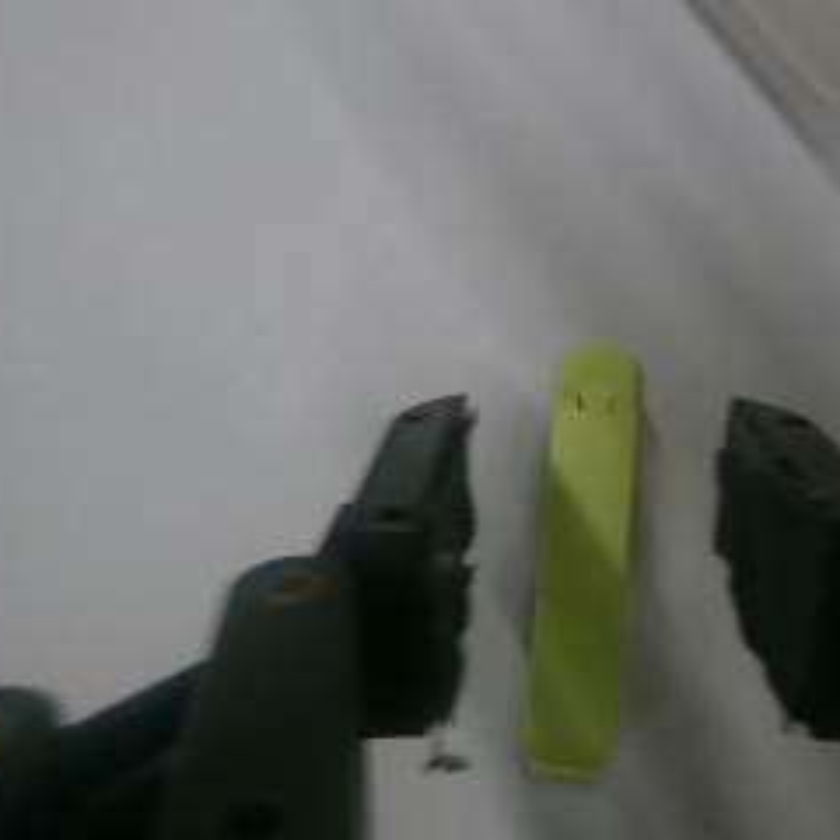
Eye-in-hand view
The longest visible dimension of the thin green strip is 7 cm.
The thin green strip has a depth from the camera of 12 cm.
